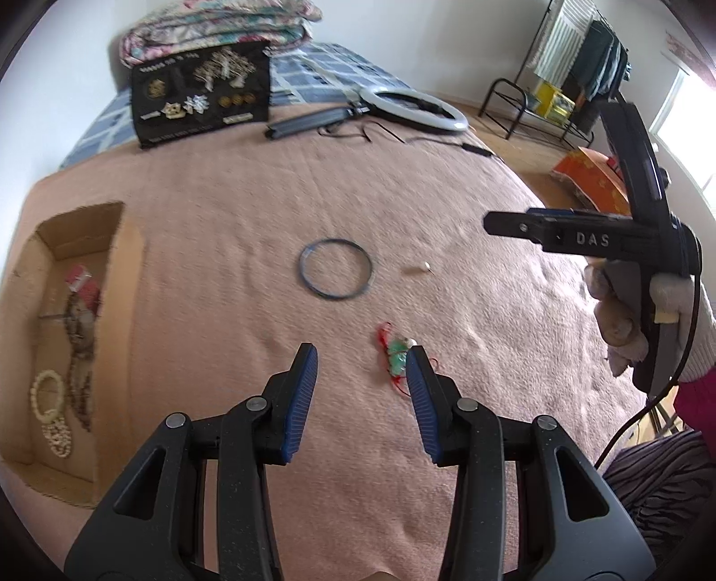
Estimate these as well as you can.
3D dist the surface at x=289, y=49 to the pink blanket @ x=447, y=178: 91.7 cm
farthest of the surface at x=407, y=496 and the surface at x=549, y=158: the surface at x=549, y=158
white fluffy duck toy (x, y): can't see any white fluffy duck toy
